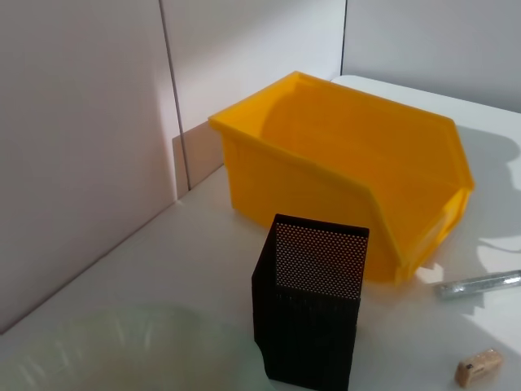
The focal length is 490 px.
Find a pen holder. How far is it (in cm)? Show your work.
Position in the image: (309, 305)
Endpoints: (251, 296), (358, 310)
Size in the image = sqrt((358 - 251)^2 + (310 - 296)^2) = 108 px
Actual size ≈ 7.1 cm
Distance = focal length * actual size / size in the image = 490 * 7.1 / 108 = 32.2 cm
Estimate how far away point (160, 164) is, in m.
0.53
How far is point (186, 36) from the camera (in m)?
0.49
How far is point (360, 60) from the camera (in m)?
0.82
